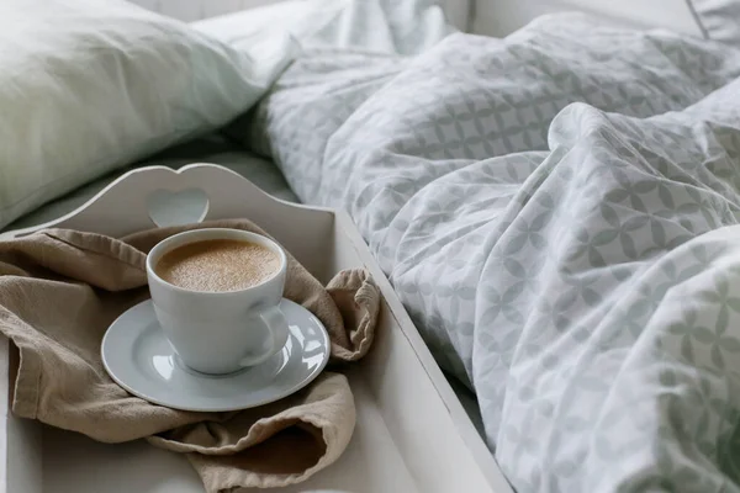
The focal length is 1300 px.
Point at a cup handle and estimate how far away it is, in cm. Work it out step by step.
Pixel: (275, 335)
Edge pixels: (257, 364), (281, 311)
Apparent size = √((281 - 257)² + (364 - 311)²) = 58 px
Actual size ≈ 3.8 cm
Depth = focal length · actual size / apparent size = 1300 · 3.8 / 58 = 85.2 cm
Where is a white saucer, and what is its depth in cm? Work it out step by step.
Pixel: (210, 392)
Edge pixels: (104, 362), (323, 365)
Apparent size = √((323 - 104)² + (365 - 362)²) = 219 px
Actual size ≈ 14.5 cm
Depth = focal length · actual size / apparent size = 1300 · 14.5 / 219 = 86.1 cm
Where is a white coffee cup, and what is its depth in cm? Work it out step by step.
Pixel: (220, 312)
Edge pixels: (148, 255), (274, 353)
Apparent size = √((274 - 148)² + (353 - 255)²) = 160 px
Actual size ≈ 10.2 cm
Depth = focal length · actual size / apparent size = 1300 · 10.2 / 160 = 82.9 cm
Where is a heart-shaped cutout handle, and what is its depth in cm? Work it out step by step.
Pixel: (178, 207)
Edge pixels: (147, 208), (207, 205)
Apparent size = √((207 - 147)² + (208 - 205)²) = 60 px
Actual size ≈ 4.6 cm
Depth = focal length · actual size / apparent size = 1300 · 4.6 / 60 = 99.7 cm
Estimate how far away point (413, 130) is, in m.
1.050
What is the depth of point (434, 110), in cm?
106.3
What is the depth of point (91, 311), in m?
0.900
